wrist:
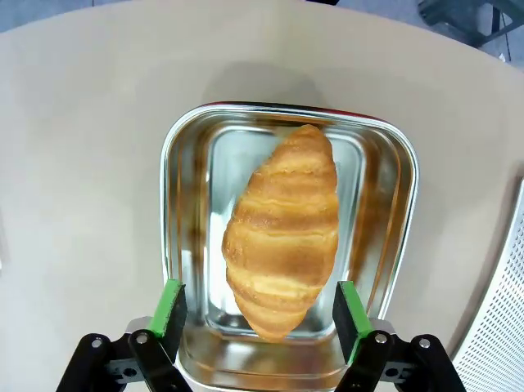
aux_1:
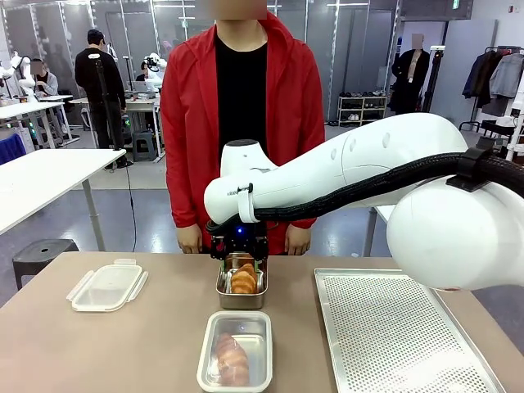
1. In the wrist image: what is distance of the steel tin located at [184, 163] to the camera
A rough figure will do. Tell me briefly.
Its depth is about 156 millimetres.
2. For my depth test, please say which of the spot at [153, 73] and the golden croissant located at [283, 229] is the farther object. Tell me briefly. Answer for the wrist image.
The farther one is the spot at [153, 73].
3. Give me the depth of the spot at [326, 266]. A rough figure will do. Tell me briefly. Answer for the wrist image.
About 158 millimetres.
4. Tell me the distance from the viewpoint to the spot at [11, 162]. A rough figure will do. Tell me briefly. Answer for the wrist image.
Close to 192 millimetres.
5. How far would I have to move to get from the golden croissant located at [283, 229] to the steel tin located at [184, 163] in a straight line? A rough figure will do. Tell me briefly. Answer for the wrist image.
Roughly 63 millimetres.
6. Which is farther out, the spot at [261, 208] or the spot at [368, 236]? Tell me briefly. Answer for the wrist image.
My answer is the spot at [368, 236].
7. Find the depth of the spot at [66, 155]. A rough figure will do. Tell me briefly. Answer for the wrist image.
It's about 190 millimetres away.
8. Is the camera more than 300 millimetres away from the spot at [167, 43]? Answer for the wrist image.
No
